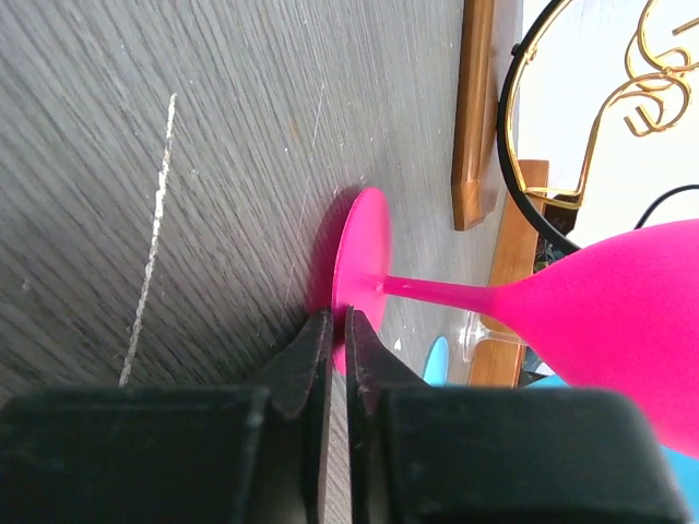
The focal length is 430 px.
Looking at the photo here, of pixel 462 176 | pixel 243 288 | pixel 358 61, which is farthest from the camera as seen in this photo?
pixel 462 176

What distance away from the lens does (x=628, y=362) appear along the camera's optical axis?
0.12 metres

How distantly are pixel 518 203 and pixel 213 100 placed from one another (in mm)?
330

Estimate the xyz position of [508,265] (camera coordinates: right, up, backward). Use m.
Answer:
(0.210, 0.001, -0.546)

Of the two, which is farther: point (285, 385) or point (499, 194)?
point (499, 194)

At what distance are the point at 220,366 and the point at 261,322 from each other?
0.02 meters

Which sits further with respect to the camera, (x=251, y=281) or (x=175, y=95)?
(x=251, y=281)

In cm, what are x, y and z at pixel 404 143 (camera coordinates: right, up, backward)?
(3.0, 6.1, -21.1)

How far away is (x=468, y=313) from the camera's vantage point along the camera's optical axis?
444 mm

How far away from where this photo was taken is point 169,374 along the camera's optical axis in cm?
9.4

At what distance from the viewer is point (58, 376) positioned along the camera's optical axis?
72 millimetres

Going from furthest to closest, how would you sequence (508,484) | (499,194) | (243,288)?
(499,194) → (243,288) → (508,484)

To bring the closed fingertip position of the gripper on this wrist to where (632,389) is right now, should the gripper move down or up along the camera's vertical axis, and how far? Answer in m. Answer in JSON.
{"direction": "down", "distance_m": 0.018}

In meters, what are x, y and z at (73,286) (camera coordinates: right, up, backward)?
(-0.046, -0.003, -0.072)

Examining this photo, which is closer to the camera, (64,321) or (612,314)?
(64,321)

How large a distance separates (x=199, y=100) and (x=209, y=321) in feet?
0.17

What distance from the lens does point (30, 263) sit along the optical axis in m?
0.07

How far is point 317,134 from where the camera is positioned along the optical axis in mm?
137

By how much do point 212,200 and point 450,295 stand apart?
0.10 metres

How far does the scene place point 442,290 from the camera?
16.4 cm

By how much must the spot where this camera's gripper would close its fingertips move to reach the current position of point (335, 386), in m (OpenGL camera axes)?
(-0.001, -0.029, -0.019)

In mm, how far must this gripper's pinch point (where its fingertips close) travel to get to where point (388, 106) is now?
98

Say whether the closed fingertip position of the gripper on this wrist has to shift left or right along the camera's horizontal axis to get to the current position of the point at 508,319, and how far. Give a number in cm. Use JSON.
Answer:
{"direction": "right", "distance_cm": 5.9}

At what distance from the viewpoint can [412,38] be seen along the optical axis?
0.670ft

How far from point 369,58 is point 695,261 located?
5.00 inches

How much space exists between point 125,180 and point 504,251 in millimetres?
540

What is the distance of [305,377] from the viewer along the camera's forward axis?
90 mm
